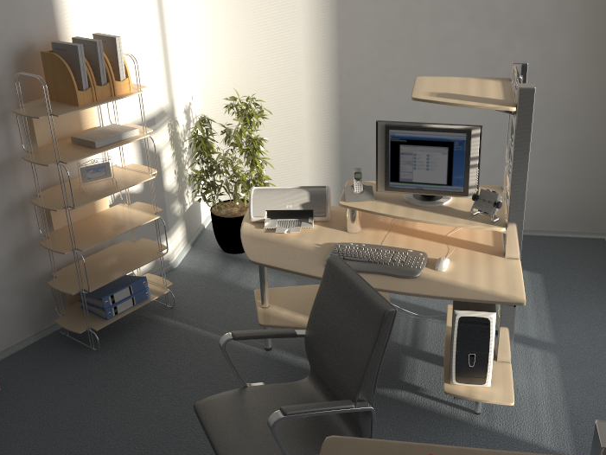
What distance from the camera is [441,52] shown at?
5.15 meters

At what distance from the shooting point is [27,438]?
12.3 ft

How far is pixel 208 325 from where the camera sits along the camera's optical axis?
460 centimetres

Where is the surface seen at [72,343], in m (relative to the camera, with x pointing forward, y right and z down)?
(4.48, -1.33, 0.67)

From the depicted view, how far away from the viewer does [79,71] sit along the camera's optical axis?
3.96 meters

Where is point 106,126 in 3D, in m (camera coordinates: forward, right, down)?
(4.38, -1.11, -0.57)

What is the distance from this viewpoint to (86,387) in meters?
4.09

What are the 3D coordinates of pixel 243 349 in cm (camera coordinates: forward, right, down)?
(435, -34, 69)

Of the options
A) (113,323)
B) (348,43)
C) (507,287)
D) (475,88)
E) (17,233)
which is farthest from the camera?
(348,43)

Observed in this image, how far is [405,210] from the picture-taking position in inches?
150

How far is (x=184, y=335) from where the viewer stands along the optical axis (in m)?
4.51

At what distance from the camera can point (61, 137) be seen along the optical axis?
169 inches

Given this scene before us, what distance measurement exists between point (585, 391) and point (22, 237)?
10.3ft

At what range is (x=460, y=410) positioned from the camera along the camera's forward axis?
12.4 ft

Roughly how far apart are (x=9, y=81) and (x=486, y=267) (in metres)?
2.61

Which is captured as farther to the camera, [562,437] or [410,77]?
[410,77]

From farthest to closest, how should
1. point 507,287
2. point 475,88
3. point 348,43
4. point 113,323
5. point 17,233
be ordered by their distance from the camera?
point 348,43, point 113,323, point 17,233, point 475,88, point 507,287

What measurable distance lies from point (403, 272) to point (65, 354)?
2.06m

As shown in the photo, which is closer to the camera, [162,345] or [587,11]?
[162,345]

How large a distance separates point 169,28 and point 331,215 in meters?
1.82

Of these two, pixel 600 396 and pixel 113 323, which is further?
pixel 113 323

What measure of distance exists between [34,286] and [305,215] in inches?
64.5

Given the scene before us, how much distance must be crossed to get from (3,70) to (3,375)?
5.35 feet
